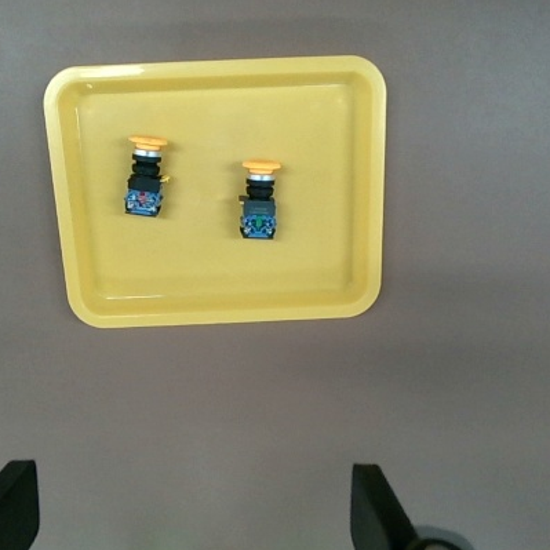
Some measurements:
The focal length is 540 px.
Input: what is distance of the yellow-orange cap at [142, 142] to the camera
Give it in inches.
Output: 21 inches
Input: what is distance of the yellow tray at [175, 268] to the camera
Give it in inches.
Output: 23 inches
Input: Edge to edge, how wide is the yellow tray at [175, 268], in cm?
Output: 33 centimetres
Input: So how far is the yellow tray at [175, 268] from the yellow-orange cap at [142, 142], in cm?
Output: 14 centimetres
